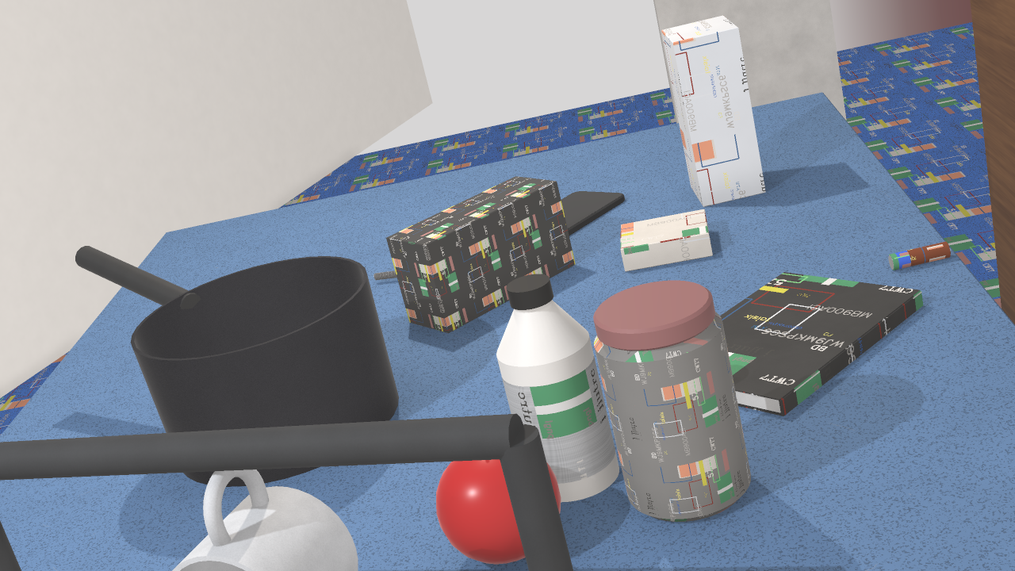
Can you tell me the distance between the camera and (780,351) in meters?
1.018

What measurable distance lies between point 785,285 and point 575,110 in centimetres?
458.3

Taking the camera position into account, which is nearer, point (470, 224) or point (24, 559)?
point (24, 559)

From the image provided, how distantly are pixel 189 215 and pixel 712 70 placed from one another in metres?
3.720

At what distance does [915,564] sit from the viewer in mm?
760

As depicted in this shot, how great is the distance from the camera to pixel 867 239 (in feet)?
4.005

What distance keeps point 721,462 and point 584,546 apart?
0.344ft

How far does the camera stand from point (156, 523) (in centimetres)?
102.0

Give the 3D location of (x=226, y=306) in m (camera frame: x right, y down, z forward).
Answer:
(-0.252, 0.019, 1.183)

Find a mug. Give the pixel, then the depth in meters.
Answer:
(270,531), 0.738 meters

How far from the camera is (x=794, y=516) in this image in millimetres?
832

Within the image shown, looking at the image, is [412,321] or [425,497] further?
[412,321]

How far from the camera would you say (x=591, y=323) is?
118.5 centimetres

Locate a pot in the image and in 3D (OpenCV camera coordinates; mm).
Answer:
[268, 374], at (-183, 68, 1008)

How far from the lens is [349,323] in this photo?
3.426ft

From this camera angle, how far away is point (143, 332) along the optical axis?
110.7 cm

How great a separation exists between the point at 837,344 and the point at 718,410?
0.216 metres

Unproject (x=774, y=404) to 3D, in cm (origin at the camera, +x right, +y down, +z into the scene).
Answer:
(19.4, 8.6, 95.7)

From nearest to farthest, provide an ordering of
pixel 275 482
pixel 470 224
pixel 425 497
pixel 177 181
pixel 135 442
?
pixel 135 442 → pixel 425 497 → pixel 275 482 → pixel 470 224 → pixel 177 181
